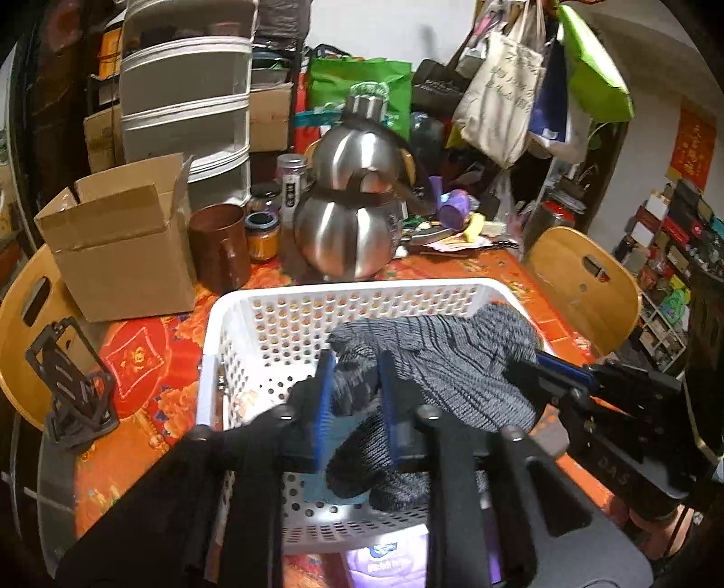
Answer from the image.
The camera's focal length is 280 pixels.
Could you estimate how far the surface at <169, 365> is from the camera in cm? Just the number.
29.0

Point to an open cardboard box.
<122, 240>

Point to the white perforated plastic basket, then give the depth in cm.
<254, 312>, 24.8 centimeters

